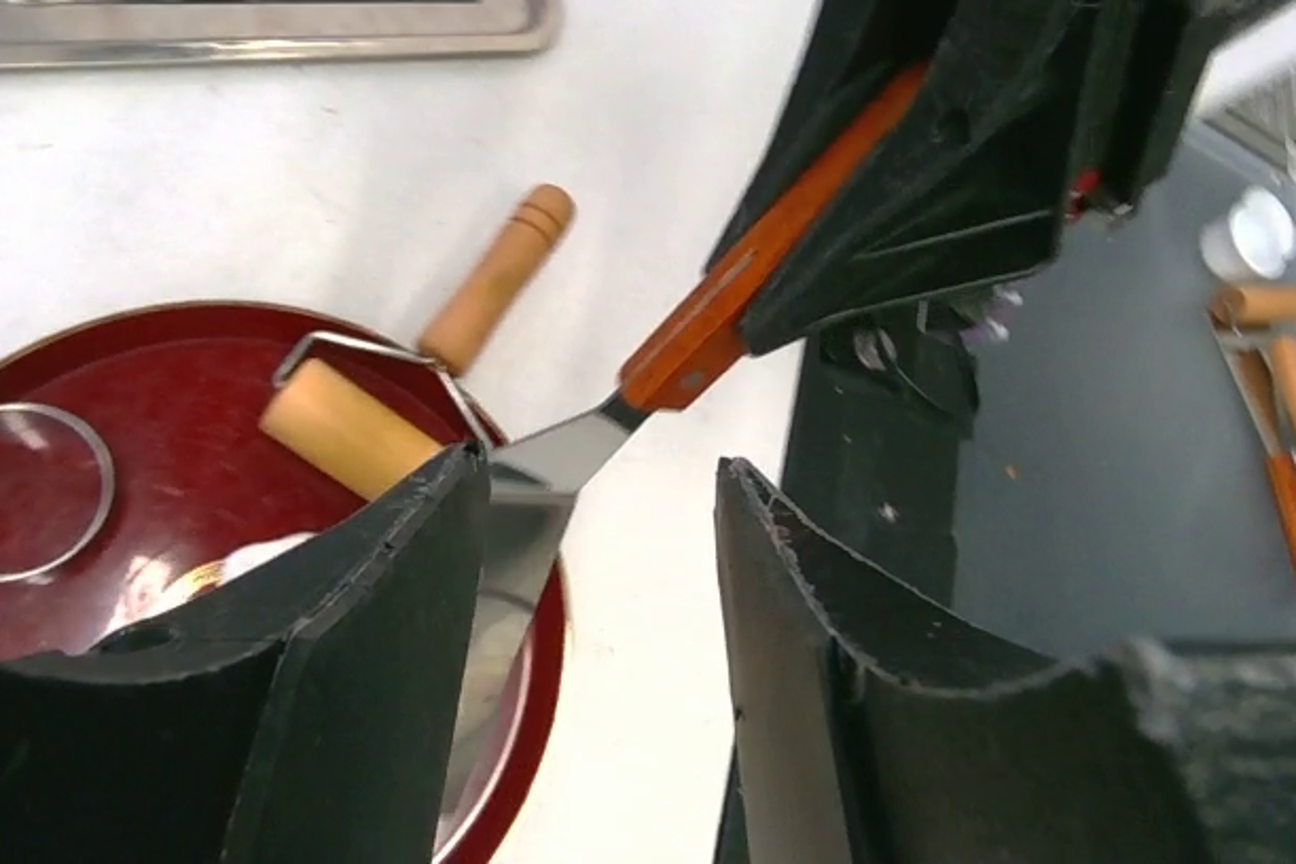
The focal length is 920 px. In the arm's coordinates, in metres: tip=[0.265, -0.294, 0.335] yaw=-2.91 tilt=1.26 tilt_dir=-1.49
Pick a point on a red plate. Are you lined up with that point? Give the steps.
Red plate: pixel (155, 371)
Where the gripper would land if lowered straight down: (342, 610)
Error right in the image ~ -0.096 m
Error up in the image ~ 0.103 m
Image right, in the arm's axes = (cos(yaw), sin(yaw)) = (cos(-2.91), sin(-2.91)) = (-0.973, -0.230)
Image up, in the arm's axes = (-sin(yaw), cos(yaw)) = (0.230, -0.973)
Move = error right * image right + error up * image up = -0.096 * (-0.973, -0.230) + 0.103 * (0.230, -0.973) = (0.117, -0.078) m
Goal = tip + move = (0.265, -0.294) + (0.117, -0.078) = (0.382, -0.372) m
Distance to move = sqrt(0.117**2 + (-0.078)**2) = 0.141 m
Lined up (within 0.02 m)? 0.141 >= 0.02, so no
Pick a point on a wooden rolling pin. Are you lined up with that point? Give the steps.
Wooden rolling pin: pixel (344, 430)
Where the gripper would land if lowered straight down: (342, 610)
Error right in the image ~ -0.012 m
Error up in the image ~ 0.076 m
Image right, in the arm's axes = (cos(yaw), sin(yaw)) = (cos(-2.91), sin(-2.91)) = (-0.973, -0.230)
Image up, in the arm's axes = (-sin(yaw), cos(yaw)) = (0.230, -0.973)
Move = error right * image right + error up * image up = -0.012 * (-0.973, -0.230) + 0.076 * (0.230, -0.973) = (0.029, -0.071) m
Goal = tip + move = (0.265, -0.294) + (0.029, -0.071) = (0.294, -0.365) m
Distance to move = sqrt(0.029**2 + (-0.071)**2) = 0.077 m
Lined up (within 0.02 m)? 0.077 >= 0.02, so no
